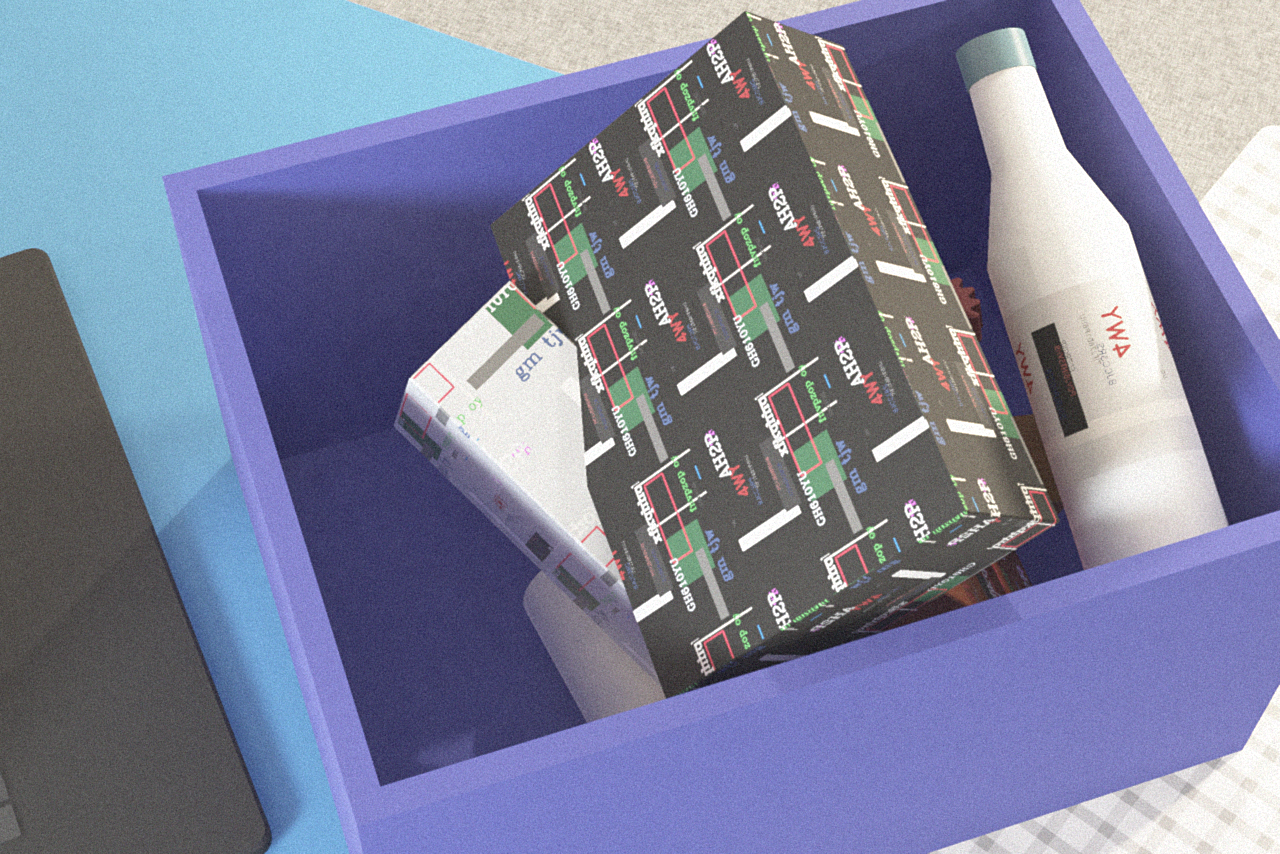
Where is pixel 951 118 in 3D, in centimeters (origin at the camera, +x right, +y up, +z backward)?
(14.6, 14.4, -109.3)

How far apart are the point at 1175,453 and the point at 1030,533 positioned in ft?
0.348

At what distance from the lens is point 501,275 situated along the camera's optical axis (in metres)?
1.076

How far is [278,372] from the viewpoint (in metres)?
1.080

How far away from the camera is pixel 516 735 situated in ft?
3.494

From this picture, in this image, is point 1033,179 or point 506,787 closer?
point 506,787

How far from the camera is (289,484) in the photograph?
1.133m

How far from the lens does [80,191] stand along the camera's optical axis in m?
1.230

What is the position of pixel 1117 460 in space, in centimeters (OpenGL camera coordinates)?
(18.8, -1.3, -92.2)

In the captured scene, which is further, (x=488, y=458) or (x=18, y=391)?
(x=18, y=391)

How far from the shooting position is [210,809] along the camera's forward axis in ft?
3.393

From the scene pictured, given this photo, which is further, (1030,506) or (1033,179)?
(1033,179)

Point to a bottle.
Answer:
(1083, 326)

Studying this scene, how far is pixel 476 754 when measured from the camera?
1059 mm

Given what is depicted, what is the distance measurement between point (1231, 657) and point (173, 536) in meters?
0.495

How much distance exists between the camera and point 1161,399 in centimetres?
92.8

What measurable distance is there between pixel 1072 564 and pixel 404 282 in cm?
34.5

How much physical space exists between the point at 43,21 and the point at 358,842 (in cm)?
62.5
